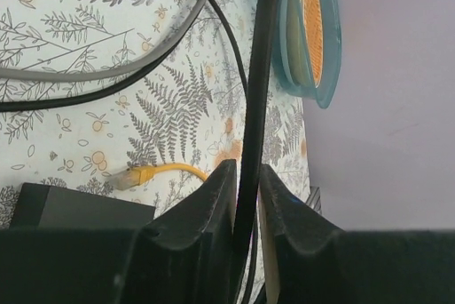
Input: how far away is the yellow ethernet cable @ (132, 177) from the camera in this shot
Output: around 27.5 centimeters
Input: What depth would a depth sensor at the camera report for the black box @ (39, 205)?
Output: around 19.8 centimeters
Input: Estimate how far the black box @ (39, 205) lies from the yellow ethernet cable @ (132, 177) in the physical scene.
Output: around 8.2 centimeters
